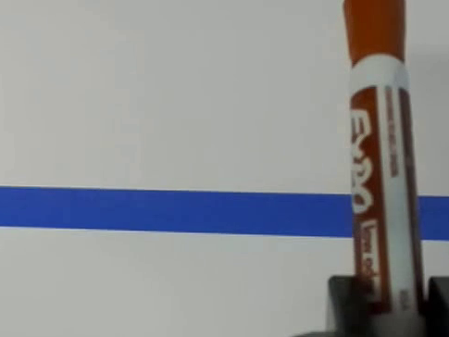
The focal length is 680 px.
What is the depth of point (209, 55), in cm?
31.5
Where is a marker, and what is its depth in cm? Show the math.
Pixel: (388, 255)
Edges: (351, 189), (414, 185)
Size in the image = √((414 - 351)² + (189 - 185)²) = 63 px
Actual size ≈ 1.7 cm
Distance from the camera = focal length · actual size / size in the image = 680 · 1.7 / 63 = 18.3 cm
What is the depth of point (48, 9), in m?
0.316
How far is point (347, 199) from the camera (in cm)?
33.7
